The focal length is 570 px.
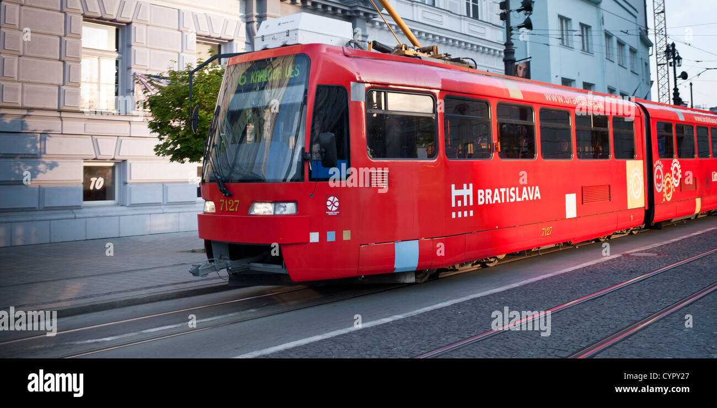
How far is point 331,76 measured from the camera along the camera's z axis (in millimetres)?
6883

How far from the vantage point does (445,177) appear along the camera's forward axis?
7984 millimetres

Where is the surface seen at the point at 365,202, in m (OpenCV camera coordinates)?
(0.09, -0.02, 7.07)

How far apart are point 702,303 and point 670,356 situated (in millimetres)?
2329

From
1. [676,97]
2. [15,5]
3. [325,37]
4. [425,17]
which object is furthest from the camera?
[676,97]

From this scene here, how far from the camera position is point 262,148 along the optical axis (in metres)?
6.96

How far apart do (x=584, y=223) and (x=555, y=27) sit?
23.5 m

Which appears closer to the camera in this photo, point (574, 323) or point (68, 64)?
point (574, 323)

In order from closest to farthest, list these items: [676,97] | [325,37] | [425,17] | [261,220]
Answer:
[261,220]
[325,37]
[425,17]
[676,97]

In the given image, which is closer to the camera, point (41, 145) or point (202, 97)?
point (202, 97)

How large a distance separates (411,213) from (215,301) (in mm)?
2951

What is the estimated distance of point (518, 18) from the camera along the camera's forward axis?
3353 cm

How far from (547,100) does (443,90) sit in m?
2.97

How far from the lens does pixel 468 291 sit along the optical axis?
7.63 meters

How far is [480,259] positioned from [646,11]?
4873 cm

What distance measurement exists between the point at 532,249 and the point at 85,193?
11.4 metres

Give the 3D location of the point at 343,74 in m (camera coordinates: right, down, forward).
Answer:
(-0.18, -1.59, 6.95)

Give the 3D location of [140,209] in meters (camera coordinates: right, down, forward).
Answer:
(-6.02, 0.16, 15.74)

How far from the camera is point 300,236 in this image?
666 centimetres

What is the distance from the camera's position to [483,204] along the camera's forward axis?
8.60 m

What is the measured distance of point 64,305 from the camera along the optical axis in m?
7.40

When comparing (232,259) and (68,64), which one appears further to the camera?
(68,64)

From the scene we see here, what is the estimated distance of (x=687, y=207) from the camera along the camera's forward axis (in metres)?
15.1
